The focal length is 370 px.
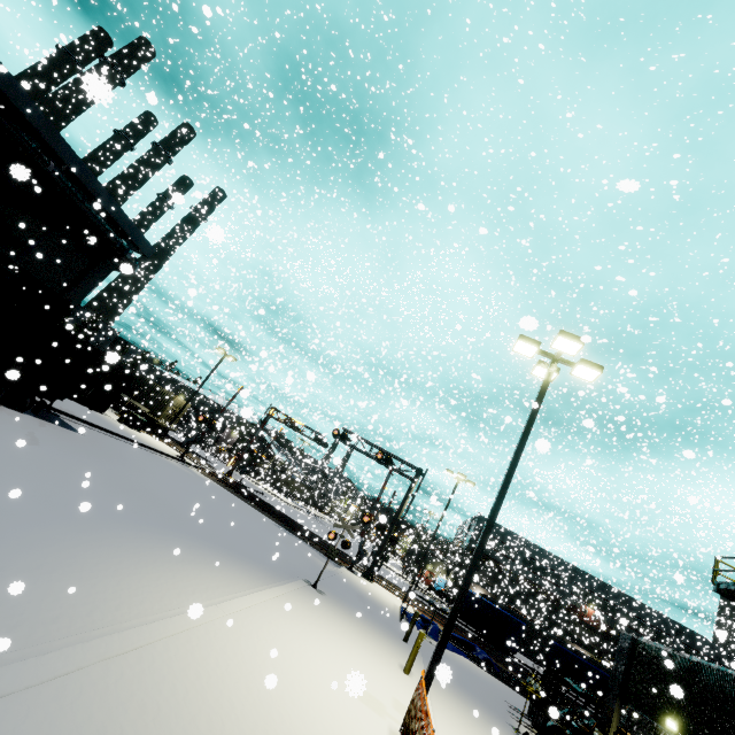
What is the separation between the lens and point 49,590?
223 inches

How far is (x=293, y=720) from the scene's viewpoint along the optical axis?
5648 millimetres

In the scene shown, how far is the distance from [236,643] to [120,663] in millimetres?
2684

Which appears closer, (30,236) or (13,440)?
(13,440)

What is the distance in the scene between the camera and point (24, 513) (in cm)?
744

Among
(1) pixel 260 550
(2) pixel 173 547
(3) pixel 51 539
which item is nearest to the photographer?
(3) pixel 51 539

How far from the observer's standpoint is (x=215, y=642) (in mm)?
6461

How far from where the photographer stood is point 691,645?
182ft

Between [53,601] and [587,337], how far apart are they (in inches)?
310

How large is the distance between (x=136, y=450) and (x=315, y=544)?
15.0 m

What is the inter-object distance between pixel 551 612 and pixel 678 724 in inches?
2233

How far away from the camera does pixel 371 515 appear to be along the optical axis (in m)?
27.0

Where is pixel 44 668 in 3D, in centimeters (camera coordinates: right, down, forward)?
(-342, 319, 389)

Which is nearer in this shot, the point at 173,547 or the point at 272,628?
the point at 272,628

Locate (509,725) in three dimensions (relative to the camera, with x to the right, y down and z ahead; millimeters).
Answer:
(5011, 12639, 12984)

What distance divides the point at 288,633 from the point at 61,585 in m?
5.03

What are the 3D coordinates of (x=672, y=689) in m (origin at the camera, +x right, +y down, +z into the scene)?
(3.19, 3.37, 3.84)

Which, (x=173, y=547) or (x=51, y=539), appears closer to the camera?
(x=51, y=539)

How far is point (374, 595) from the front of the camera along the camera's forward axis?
71.1 ft

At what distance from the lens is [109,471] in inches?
568

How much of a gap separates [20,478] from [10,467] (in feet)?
1.87

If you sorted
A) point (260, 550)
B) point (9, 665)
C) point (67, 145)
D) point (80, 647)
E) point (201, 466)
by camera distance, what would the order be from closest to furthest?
point (9, 665) < point (80, 647) < point (260, 550) < point (67, 145) < point (201, 466)

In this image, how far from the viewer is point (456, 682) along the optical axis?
1428 centimetres
